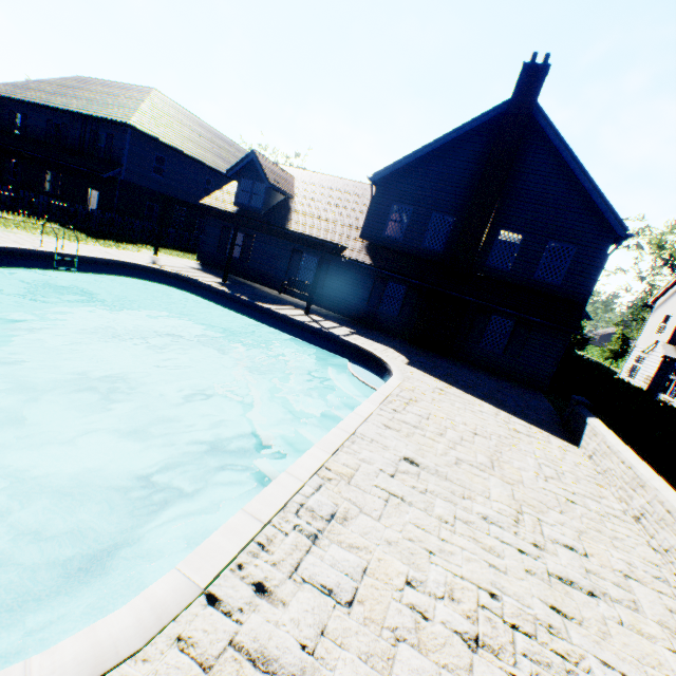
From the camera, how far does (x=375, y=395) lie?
7.77m

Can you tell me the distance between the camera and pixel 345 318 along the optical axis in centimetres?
1755

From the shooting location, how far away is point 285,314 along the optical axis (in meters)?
13.6

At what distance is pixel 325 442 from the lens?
5.15 metres

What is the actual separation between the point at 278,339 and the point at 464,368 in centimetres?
792

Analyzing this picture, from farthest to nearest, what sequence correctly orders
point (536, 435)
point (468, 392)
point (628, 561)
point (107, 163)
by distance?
point (107, 163) > point (468, 392) > point (536, 435) > point (628, 561)

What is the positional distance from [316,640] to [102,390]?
9.20m

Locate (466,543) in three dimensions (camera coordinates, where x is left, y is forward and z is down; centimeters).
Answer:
(-152, 401, 244)

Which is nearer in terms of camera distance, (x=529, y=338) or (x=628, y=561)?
(x=628, y=561)

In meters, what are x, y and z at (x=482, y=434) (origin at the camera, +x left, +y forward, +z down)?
(-3.23, 7.57, 2.16)

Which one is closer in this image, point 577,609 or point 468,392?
point 577,609

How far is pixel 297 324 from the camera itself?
1330 cm

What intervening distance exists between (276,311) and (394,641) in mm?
11881

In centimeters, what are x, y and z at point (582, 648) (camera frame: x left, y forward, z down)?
(-226, 313, 287)

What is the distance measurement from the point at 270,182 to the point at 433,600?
63.3ft

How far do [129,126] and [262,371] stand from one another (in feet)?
66.2

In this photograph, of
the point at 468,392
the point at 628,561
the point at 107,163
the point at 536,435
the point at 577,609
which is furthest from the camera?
the point at 107,163

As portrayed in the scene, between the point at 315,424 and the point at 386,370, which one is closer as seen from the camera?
the point at 315,424

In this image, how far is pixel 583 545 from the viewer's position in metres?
4.69

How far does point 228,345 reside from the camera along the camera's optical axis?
14.6m

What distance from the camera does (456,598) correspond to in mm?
3232

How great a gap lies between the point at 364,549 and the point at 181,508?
14.5 feet

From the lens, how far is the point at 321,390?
10.7 meters
